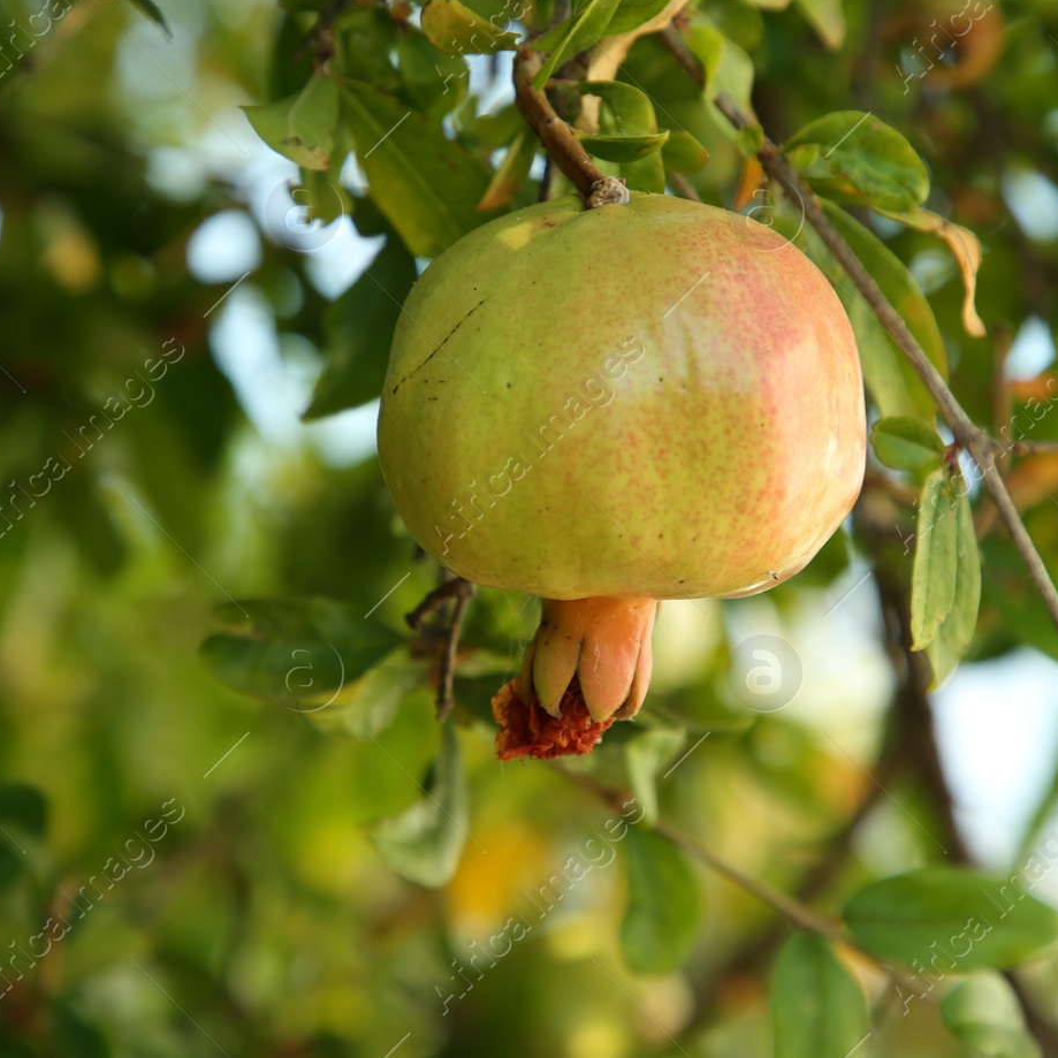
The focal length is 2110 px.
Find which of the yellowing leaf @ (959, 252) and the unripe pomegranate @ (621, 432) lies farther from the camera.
The yellowing leaf.
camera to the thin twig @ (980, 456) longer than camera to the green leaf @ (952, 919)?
No.
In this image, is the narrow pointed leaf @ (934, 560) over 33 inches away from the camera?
No.
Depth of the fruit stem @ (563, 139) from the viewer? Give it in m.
~0.342 meters.
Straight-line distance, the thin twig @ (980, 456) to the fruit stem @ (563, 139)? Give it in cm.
~8.6 centimeters.
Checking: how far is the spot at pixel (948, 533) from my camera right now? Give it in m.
~0.359 meters.
